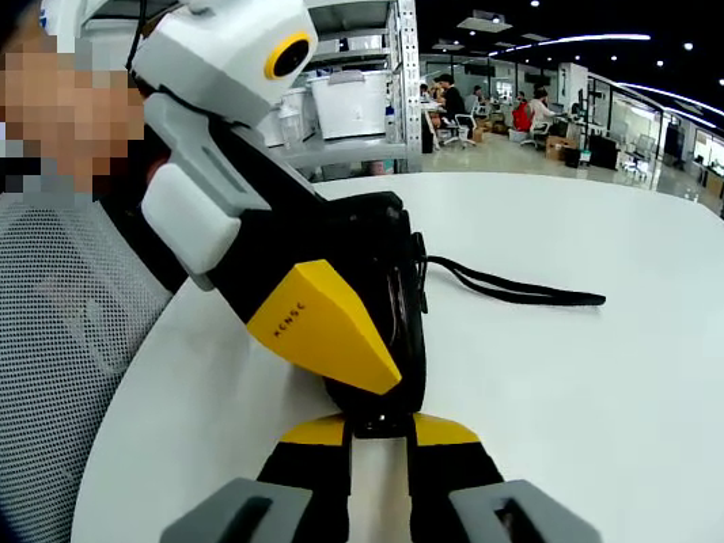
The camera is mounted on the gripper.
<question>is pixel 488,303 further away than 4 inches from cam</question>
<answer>yes</answer>
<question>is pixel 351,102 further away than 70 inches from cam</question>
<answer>no</answer>
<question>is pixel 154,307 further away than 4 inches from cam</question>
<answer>yes</answer>
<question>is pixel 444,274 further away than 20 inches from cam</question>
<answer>no</answer>
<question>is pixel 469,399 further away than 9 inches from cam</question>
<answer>no</answer>
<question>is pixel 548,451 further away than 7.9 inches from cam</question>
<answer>no</answer>
